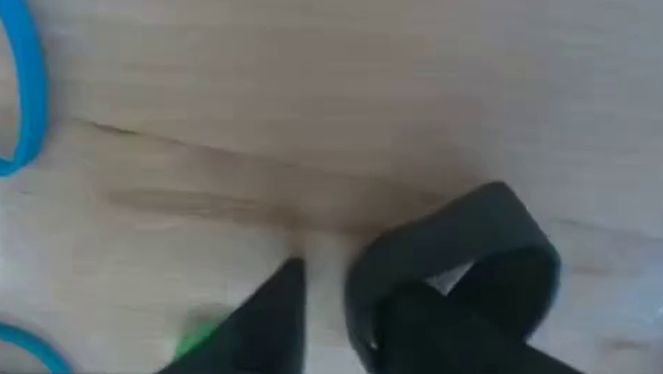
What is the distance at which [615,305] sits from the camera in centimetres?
11.2

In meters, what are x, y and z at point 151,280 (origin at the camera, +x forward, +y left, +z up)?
(0.100, 0.040, -0.021)

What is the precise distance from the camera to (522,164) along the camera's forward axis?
94 millimetres

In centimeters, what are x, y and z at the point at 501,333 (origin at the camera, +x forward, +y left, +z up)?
(6.8, -2.5, -2.1)

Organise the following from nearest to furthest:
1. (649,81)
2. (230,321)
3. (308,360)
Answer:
(230,321) → (649,81) → (308,360)

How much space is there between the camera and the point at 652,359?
0.395 feet

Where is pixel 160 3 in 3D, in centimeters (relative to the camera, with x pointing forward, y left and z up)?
(7.6, 2.9, 3.1)

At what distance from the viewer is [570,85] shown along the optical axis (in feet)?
0.29

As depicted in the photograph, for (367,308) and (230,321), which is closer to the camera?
(230,321)

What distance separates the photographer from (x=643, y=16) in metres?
0.08

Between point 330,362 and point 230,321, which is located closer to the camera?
point 230,321

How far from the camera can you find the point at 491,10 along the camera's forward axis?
0.08 metres

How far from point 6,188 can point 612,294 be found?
0.444 ft

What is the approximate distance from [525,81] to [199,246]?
0.07m

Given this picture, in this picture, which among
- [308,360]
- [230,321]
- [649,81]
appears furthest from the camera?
[308,360]

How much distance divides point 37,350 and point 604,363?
14.1cm

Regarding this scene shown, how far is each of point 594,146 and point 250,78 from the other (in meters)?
0.07

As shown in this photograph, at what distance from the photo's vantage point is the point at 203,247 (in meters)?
0.10

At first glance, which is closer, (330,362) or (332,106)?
(332,106)

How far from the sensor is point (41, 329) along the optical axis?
10.4 centimetres

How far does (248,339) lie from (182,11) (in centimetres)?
5.5

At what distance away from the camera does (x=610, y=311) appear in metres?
0.11

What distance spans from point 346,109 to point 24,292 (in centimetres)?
8.3
